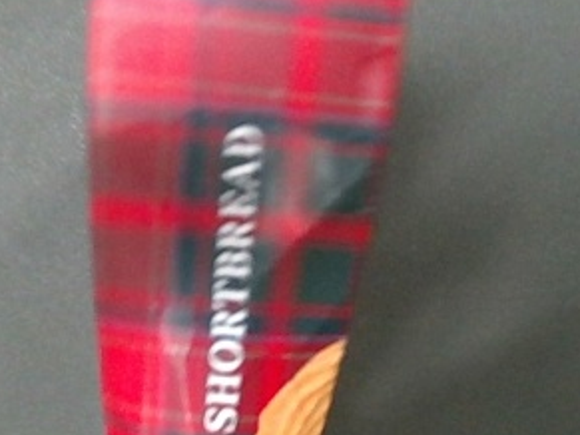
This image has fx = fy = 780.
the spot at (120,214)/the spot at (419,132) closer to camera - The spot at (120,214).
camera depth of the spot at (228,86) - 91 millimeters.
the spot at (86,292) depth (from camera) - 194 millimeters.
